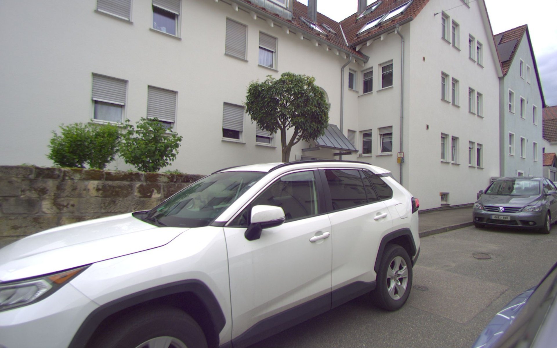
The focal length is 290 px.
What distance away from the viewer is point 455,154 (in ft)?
46.4

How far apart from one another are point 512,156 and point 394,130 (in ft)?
39.6

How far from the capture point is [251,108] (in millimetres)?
8791

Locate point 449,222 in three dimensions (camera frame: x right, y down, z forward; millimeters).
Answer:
(5402, 1535, 8907)

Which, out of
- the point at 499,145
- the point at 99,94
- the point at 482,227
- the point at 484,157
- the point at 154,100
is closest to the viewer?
the point at 99,94

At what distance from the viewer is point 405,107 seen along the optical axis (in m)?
11.6

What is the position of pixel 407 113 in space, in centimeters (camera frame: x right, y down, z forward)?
(531, -220, 1153)

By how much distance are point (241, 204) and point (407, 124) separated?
9.80 m

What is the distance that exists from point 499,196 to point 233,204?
8.62 metres

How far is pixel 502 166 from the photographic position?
17427mm

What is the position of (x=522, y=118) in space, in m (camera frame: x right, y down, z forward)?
(16.94, -3.42, 19.73)

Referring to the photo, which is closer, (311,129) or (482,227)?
(311,129)

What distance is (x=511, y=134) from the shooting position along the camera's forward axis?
1835cm

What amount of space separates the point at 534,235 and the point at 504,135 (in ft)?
45.3

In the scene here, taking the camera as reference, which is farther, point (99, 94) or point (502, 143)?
point (502, 143)

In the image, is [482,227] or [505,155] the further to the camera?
[505,155]

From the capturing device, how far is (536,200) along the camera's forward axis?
787 centimetres

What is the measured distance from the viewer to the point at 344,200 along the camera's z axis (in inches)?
148

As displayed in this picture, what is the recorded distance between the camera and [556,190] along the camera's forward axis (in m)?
8.28

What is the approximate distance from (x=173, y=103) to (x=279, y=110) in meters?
3.17

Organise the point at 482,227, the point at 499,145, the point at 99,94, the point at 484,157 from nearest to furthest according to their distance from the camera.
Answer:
the point at 99,94
the point at 482,227
the point at 484,157
the point at 499,145

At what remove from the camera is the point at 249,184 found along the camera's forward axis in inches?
95.0

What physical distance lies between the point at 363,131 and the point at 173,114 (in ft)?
28.3
